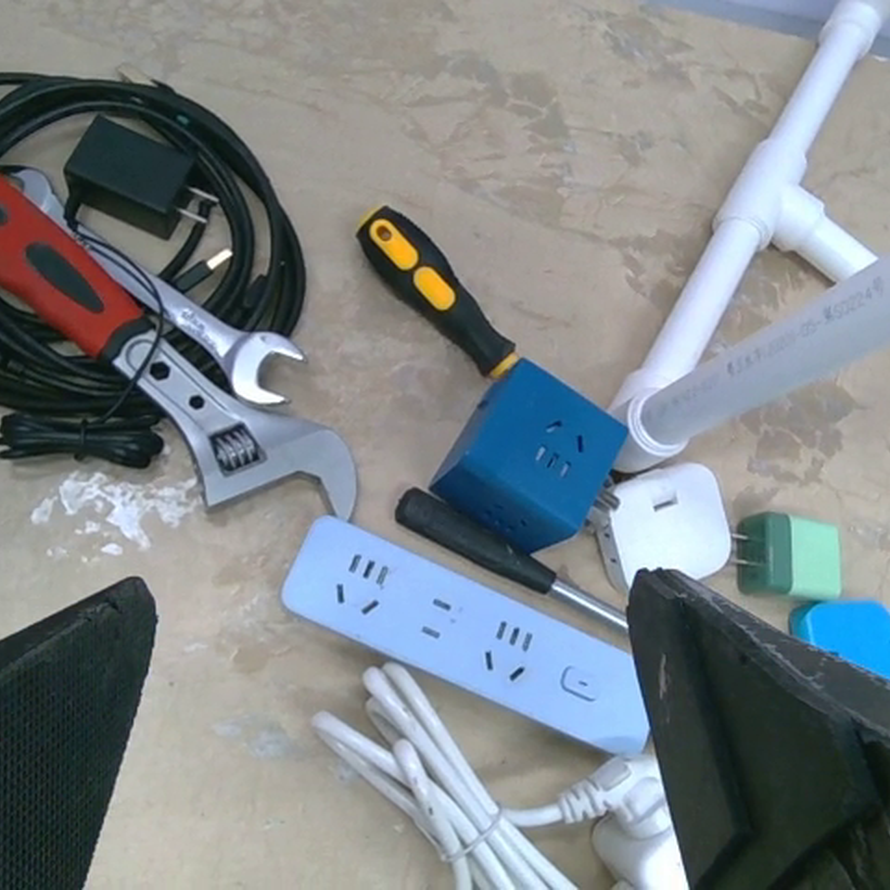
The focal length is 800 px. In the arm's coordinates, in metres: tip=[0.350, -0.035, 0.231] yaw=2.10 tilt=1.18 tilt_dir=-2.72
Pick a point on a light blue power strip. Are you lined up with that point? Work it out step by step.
Light blue power strip: at (366, 588)
Where the gripper would land if lowered straight down: (299, 660)
Gap right in the image ≈ 0.024 m
Gap up in the image ≈ 0.028 m
Image right, in the arm's axes = (cos(yaw), sin(yaw)) = (cos(2.10), sin(2.10)) = (-0.505, 0.863)
Image up, in the arm's axes = (-sin(yaw), cos(yaw)) = (-0.863, -0.505)
Move = gap right · image right + gap up · image up = 0.024 · (-0.505, 0.863) + 0.028 · (-0.863, -0.505) = (-0.036, 0.007) m
Goal = tip + move = (0.350, -0.035) + (-0.036, 0.007) = (0.314, -0.028) m
Length of the move = √((-0.036)² + 0.007²) = 0.037 m
Lined up (within 0.02 m)? 0.037 ≥ 0.02, so no
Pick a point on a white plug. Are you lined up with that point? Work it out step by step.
White plug: at (661, 527)
Where the gripper would land if lowered straight down: (299, 660)
Gap right in the image ≈ 0.166 m
Gap up in the image ≈ 0.064 m
Image right, in the arm's axes = (cos(yaw), sin(yaw)) = (cos(2.10), sin(2.10)) = (-0.505, 0.863)
Image up, in the arm's axes = (-sin(yaw), cos(yaw)) = (-0.863, -0.505)
Move = gap right · image right + gap up · image up = 0.166 · (-0.505, 0.863) + 0.064 · (-0.863, -0.505) = (-0.139, 0.111) m
Goal = tip + move = (0.350, -0.035) + (-0.139, 0.111) = (0.211, 0.076) m
Length of the move = √((-0.139)² + 0.111²) = 0.178 m
Lined up (within 0.02 m)? 0.178 ≥ 0.02, so no
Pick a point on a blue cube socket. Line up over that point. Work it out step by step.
Blue cube socket: at (529, 462)
Where the gripper would land if lowered straight down: (299, 660)
Gap right in the image ≈ 0.085 m
Gap up in the image ≈ 0.079 m
Image right, in the arm's axes = (cos(yaw), sin(yaw)) = (cos(2.10), sin(2.10)) = (-0.505, 0.863)
Image up, in the arm's axes = (-sin(yaw), cos(yaw)) = (-0.863, -0.505)
Move = gap right · image right + gap up · image up = 0.085 · (-0.505, 0.863) + 0.079 · (-0.863, -0.505) = (-0.111, 0.033) m
Goal = tip + move = (0.350, -0.035) + (-0.111, 0.033) = (0.239, -0.002) m
Length of the move = √((-0.111)² + 0.033²) = 0.116 m
Lined up already (within 0.02 m)? 0.116 ≥ 0.02, so no
